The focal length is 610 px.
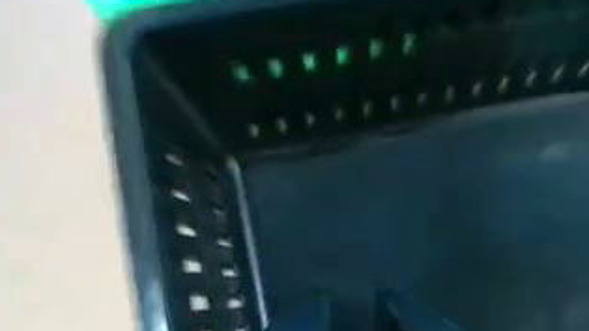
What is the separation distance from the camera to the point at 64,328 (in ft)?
0.97

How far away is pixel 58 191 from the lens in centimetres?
31.8

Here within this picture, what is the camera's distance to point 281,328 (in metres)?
0.09

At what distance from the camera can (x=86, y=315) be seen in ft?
0.98

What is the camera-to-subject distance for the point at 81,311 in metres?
0.30

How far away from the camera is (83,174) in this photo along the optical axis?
12.60 inches

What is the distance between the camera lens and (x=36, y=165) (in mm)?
322

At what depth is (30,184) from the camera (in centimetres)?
31.9
